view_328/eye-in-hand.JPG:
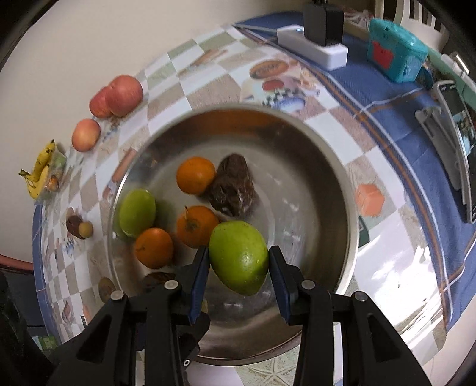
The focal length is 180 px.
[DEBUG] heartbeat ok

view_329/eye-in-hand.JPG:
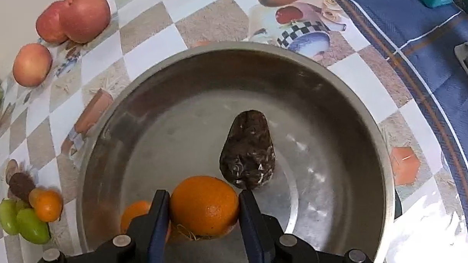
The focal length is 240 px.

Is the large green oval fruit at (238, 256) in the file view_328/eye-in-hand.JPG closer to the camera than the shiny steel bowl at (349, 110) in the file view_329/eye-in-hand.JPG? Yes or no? yes
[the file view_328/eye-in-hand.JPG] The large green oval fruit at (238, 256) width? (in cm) 3.7
